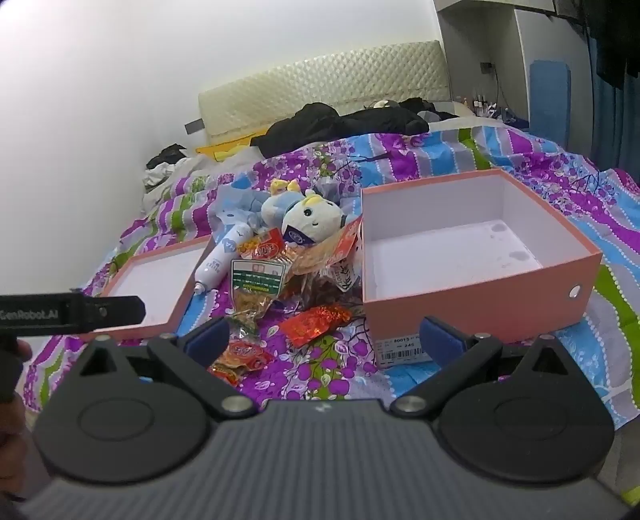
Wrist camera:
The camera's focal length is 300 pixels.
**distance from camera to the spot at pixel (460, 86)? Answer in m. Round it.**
1.8

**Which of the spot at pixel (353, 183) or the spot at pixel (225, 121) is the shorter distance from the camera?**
spot at pixel (353, 183)

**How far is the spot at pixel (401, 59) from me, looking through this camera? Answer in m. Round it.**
1.7

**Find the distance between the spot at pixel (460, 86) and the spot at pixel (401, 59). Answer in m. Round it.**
0.5

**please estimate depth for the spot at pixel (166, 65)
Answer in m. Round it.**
1.8

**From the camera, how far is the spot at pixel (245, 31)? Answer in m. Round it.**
1.7

